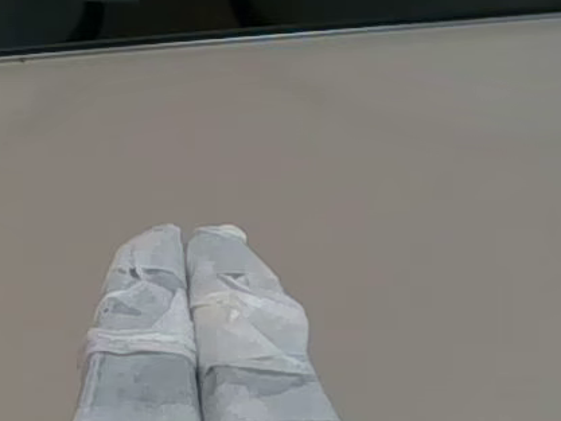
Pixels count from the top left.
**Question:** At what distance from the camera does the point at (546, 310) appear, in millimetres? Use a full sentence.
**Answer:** The distance from the camera to the point at (546, 310) is 308 mm.

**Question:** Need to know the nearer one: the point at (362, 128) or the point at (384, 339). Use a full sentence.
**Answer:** Of the point at (362, 128) and the point at (384, 339), the shallower in depth is the point at (384, 339).

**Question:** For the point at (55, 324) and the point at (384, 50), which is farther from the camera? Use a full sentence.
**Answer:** From the camera's viewpoint, the farther of the point at (55, 324) and the point at (384, 50) is the point at (384, 50).

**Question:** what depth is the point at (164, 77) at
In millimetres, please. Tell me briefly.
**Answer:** The depth of the point at (164, 77) is 382 mm.

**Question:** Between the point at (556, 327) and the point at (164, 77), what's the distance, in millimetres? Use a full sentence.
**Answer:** The estimated distance from the point at (164, 77) to the point at (556, 327) is 186 mm.

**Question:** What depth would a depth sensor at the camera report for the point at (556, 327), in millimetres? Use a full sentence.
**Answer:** The estimated depth of the point at (556, 327) from the camera is 304 mm.

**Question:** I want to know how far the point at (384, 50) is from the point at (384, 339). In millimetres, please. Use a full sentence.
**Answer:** The actual distance between the point at (384, 50) and the point at (384, 339) is close to 158 mm.

